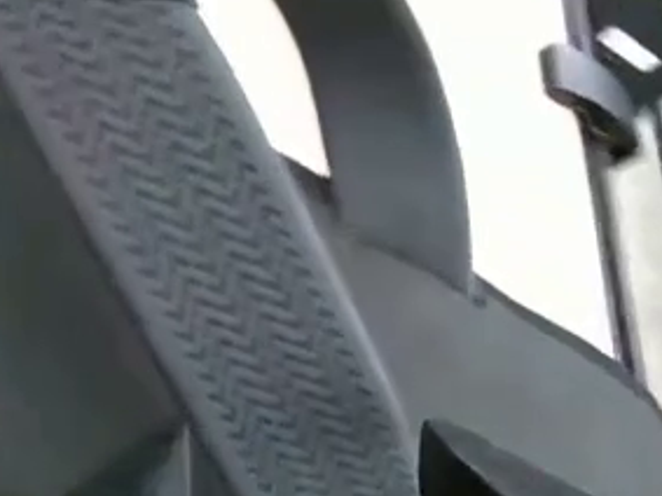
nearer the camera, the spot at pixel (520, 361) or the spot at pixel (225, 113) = The spot at pixel (225, 113)
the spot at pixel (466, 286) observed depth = 179 mm
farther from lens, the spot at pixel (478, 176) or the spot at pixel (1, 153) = The spot at pixel (478, 176)
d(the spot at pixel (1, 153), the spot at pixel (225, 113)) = 48 mm
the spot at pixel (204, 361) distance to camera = 104 mm
